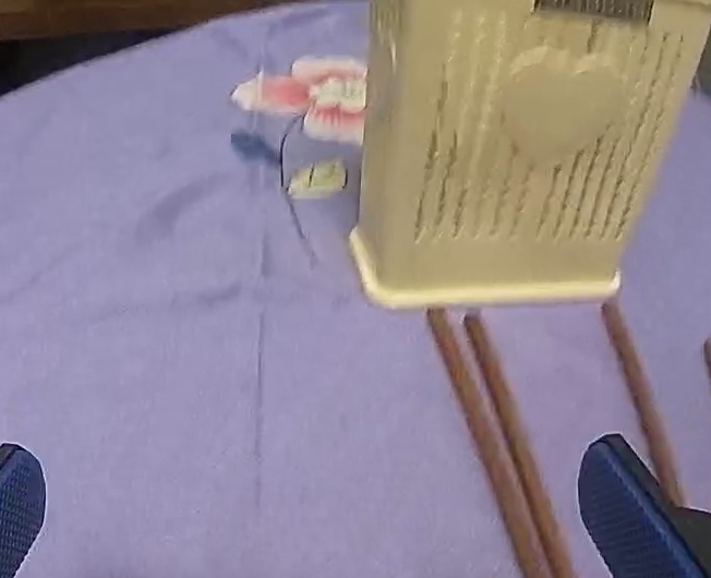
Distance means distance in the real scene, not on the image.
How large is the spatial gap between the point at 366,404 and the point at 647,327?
0.147 meters

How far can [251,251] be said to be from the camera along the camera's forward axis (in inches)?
12.21

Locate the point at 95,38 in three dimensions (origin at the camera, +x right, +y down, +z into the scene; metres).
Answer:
(-0.321, -0.309, 0.745)

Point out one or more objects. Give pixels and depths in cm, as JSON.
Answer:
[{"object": "cream utensil holder", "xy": [528, 133], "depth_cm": 24.8}]

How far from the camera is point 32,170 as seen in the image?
350 millimetres

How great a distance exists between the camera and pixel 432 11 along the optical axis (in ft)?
0.693

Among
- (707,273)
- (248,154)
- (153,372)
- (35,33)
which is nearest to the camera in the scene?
(153,372)

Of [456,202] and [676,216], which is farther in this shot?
[676,216]

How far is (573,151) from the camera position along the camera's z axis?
257mm

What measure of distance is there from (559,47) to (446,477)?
15.8cm

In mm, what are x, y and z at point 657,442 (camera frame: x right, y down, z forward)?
(118, 60, 238)

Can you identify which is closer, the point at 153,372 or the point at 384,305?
the point at 153,372

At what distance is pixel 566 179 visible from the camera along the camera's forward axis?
26.6 cm

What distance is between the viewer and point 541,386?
26.0 centimetres

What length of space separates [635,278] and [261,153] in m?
0.225

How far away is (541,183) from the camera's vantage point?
0.265 m

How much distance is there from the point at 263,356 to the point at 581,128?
15.4 cm

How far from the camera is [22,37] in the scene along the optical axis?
27.40 inches
